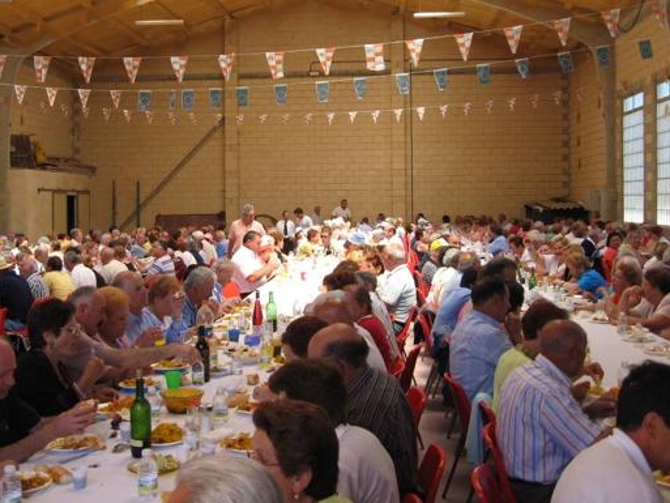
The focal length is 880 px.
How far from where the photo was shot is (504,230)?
16.2m

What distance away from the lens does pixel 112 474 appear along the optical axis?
3157mm

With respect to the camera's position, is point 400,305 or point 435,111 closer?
point 400,305

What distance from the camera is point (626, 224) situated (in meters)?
16.1

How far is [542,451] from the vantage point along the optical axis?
3.57 meters

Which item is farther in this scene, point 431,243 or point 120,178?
point 120,178

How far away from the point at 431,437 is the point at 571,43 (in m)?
15.2

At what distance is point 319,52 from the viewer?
15.7m

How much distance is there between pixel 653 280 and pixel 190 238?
8607 mm

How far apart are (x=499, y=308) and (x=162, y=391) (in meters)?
1.98

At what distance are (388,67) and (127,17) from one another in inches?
259

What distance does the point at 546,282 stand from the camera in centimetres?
1010

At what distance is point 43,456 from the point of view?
339cm

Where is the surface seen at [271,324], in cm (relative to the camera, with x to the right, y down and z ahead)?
(-49, 55, 667)

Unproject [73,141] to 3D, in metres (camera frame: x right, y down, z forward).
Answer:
(-6.60, -2.77, 22.06)

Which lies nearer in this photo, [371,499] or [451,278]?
[371,499]

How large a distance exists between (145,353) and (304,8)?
17961mm

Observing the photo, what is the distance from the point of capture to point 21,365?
4153mm

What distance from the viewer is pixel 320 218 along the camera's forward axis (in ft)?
71.5

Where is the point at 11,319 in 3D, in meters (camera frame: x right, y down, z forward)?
(-3.15, 0.66, 8.47)

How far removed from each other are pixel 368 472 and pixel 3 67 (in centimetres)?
1628

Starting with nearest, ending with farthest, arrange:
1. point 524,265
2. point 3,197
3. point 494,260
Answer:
point 494,260 → point 524,265 → point 3,197

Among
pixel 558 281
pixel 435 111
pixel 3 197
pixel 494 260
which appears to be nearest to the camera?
pixel 494 260
